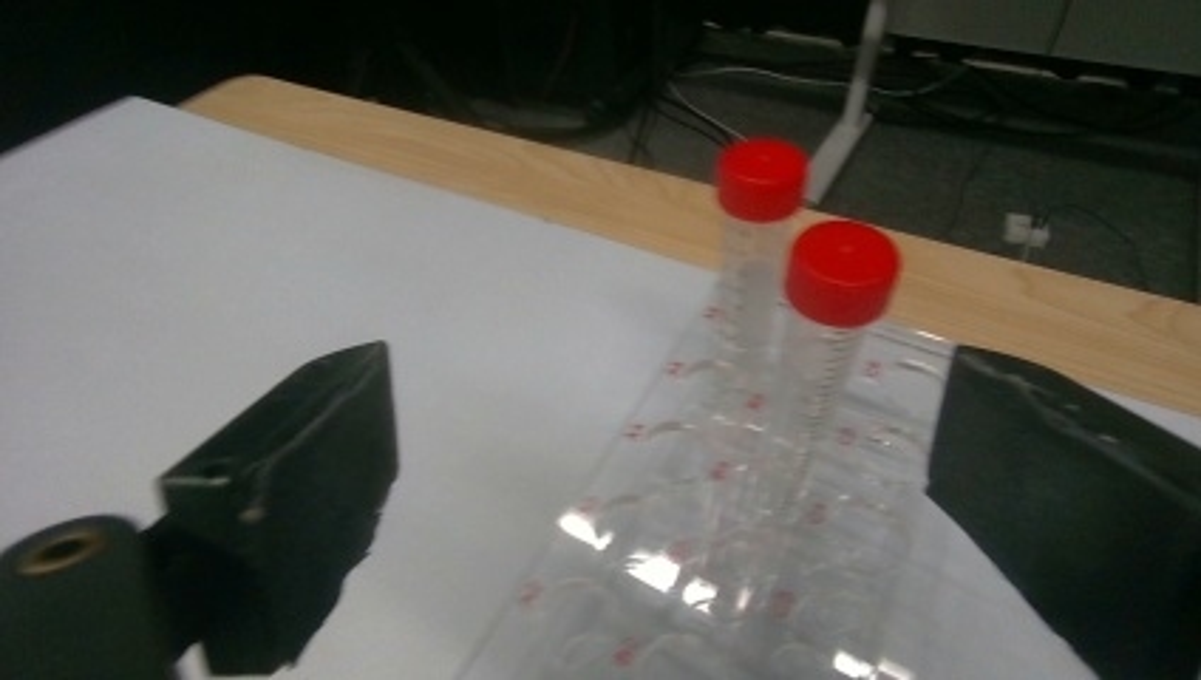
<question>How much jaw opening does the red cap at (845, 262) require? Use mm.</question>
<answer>19 mm wide.</answer>
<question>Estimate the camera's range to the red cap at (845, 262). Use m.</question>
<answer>Its depth is about 0.116 m.</answer>
